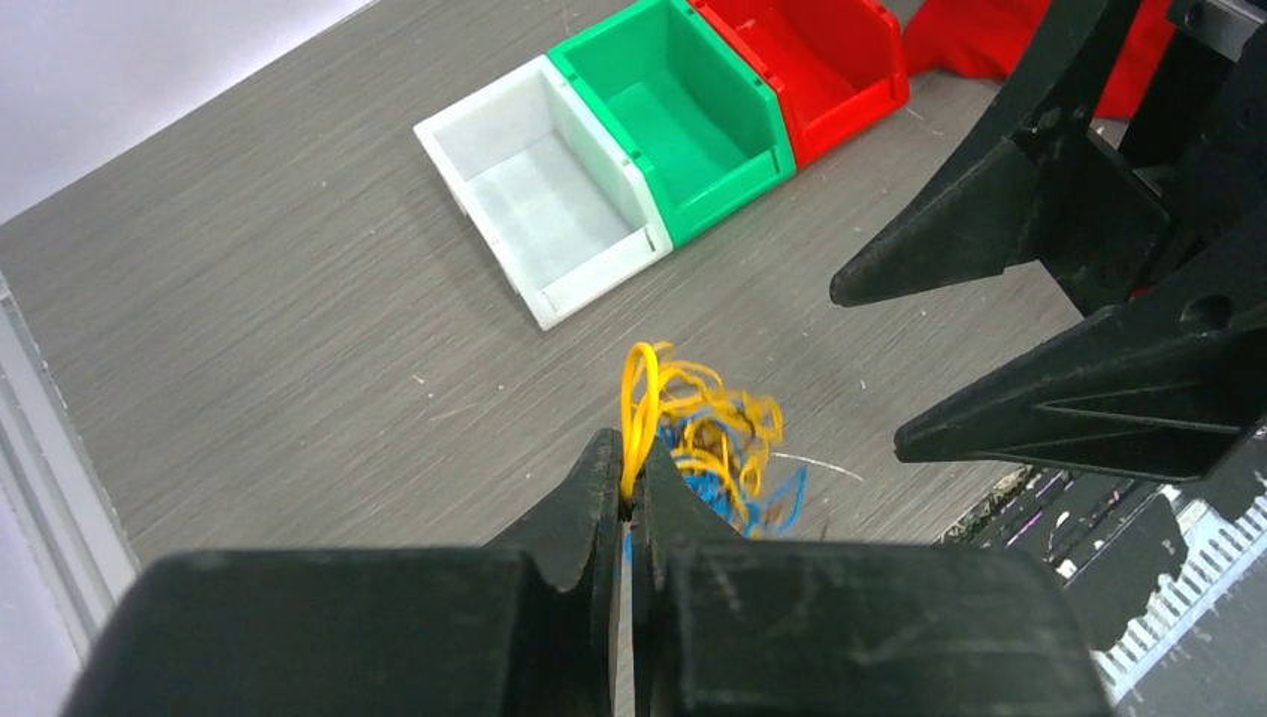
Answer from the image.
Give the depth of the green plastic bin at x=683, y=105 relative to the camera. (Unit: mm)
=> Maybe 577 mm.
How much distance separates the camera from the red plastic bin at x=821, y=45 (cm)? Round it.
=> About 58 cm.
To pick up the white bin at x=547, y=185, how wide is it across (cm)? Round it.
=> It's about 12 cm across.
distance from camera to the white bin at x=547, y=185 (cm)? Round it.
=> Somewhere near 56 cm.
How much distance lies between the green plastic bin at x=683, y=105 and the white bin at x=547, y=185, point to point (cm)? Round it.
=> Estimated: 14 cm.
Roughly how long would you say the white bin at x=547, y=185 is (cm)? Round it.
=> That's around 19 cm.
